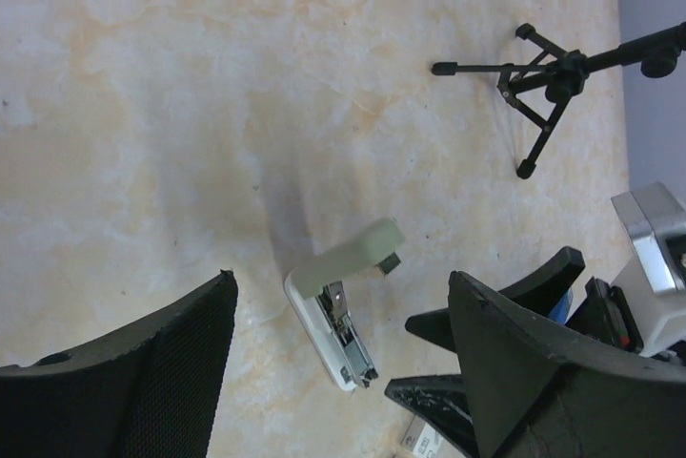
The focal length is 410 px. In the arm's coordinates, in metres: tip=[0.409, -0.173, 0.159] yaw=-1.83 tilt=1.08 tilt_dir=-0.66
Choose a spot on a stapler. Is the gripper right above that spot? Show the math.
Stapler: pixel (373, 245)
Going straight down, the gripper lands at: (212, 273)
Error right in the image ≈ 0.039 m
Error up in the image ≈ 0.016 m
Image right, in the arm's axes = (cos(yaw), sin(yaw)) = (cos(-1.83), sin(-1.83)) = (-0.256, -0.967)
Image up, in the arm's axes = (-sin(yaw), cos(yaw)) = (0.967, -0.256)
Move = error right * image right + error up * image up = 0.039 * (-0.256, -0.967) + 0.016 * (0.967, -0.256) = (0.005, -0.042) m
New position = tip + move = (0.409, -0.173) + (0.005, -0.042) = (0.414, -0.215) m
Distance to move = sqrt(0.005^2 + (-0.042)^2) = 0.042 m
Lined up (within 0.02 m)? 0.042 >= 0.02, so no
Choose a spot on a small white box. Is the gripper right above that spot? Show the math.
Small white box: pixel (415, 438)
Going straight down, the gripper lands at: (212, 273)
Error right in the image ≈ 0.179 m
Error up in the image ≈ -0.144 m
Image right, in the arm's axes = (cos(yaw), sin(yaw)) = (cos(-1.83), sin(-1.83)) = (-0.256, -0.967)
Image up, in the arm's axes = (-sin(yaw), cos(yaw)) = (0.967, -0.256)
Move = error right * image right + error up * image up = 0.179 * (-0.256, -0.967) + (-0.144) * (0.967, -0.256) = (-0.185, -0.136) m
New position = tip + move = (0.409, -0.173) + (-0.185, -0.136) = (0.224, -0.309) m
Distance to move = sqrt((-0.185)^2 + (-0.136)^2) = 0.230 m
Lined up (within 0.02 m)? 0.230 >= 0.02, so no
